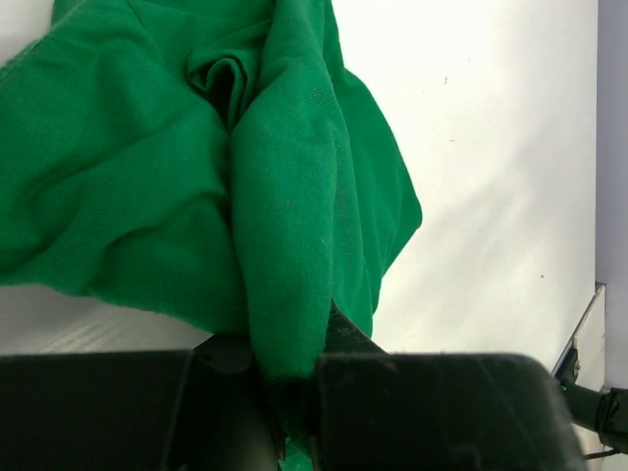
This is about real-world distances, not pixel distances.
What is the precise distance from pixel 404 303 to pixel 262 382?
0.260 metres

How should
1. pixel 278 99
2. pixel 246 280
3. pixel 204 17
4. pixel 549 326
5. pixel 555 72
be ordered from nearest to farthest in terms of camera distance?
pixel 246 280 → pixel 278 99 → pixel 204 17 → pixel 555 72 → pixel 549 326

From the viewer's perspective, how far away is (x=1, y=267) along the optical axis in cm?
10.7

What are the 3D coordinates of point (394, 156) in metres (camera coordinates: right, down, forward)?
(0.048, -0.052, 0.234)

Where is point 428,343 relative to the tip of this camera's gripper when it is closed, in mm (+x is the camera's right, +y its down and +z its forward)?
(107, 77, 197)

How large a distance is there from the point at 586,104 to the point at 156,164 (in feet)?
2.255

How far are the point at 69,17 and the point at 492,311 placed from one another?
44.5cm

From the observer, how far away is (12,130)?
0.103 metres

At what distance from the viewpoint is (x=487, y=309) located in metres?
0.423

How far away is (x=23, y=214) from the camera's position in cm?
10.5

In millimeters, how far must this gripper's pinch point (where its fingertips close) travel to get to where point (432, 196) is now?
207

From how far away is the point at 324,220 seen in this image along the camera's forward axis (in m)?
0.102

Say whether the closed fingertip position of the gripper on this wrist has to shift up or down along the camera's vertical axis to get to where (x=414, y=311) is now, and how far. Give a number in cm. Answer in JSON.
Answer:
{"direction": "down", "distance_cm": 4.3}

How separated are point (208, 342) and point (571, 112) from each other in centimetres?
63.4

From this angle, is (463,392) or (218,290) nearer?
(463,392)

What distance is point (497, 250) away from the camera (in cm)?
42.2

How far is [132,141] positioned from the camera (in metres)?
0.121

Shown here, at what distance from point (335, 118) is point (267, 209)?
0.051 metres

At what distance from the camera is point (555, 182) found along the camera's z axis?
53.0 cm

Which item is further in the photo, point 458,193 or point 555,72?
point 555,72

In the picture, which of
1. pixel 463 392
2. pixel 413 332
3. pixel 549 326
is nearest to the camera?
pixel 463 392

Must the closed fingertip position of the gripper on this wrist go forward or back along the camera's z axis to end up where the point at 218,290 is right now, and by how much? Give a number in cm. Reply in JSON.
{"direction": "back", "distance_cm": 4.4}

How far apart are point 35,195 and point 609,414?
0.729 meters

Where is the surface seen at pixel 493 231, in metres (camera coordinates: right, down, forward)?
(0.189, -0.011, 0.410)

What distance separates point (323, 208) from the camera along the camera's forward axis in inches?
4.10

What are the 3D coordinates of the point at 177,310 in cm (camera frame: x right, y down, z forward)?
(-4.0, 2.0, 10.9)

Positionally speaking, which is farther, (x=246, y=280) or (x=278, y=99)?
(x=278, y=99)
